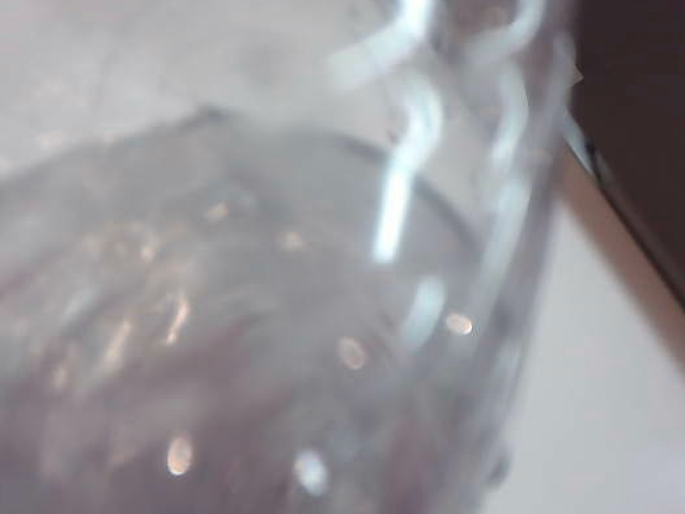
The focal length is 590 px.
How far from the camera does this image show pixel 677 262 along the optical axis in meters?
0.58

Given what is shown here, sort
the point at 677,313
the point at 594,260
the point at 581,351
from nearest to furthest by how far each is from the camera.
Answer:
the point at 581,351, the point at 594,260, the point at 677,313

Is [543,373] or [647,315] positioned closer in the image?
[543,373]

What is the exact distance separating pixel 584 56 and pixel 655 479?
0.34 meters

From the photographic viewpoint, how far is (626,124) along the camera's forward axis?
53.5cm

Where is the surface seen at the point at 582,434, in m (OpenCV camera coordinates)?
(0.141, 0.104, 0.352)

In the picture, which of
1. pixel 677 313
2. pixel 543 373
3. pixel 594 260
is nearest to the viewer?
pixel 543 373

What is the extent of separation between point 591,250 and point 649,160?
0.372 feet

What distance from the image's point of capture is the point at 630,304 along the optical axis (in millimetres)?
510

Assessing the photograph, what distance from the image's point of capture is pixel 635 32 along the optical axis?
1.620 ft

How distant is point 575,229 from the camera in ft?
1.64

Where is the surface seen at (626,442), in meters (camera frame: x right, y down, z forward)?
(0.183, 0.120, 0.387)

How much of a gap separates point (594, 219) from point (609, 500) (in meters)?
0.28

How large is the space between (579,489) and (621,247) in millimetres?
305

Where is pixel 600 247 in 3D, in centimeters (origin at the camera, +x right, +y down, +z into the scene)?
(22.5, -0.8, 52.0)

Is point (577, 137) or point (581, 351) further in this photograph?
point (577, 137)

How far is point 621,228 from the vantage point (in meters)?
0.59

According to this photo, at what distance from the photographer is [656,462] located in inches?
15.99

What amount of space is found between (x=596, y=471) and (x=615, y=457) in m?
0.03

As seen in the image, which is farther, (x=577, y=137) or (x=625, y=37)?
(x=577, y=137)

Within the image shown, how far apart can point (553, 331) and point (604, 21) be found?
0.929 ft

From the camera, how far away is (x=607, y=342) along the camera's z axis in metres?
0.44

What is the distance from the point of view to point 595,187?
0.59 meters
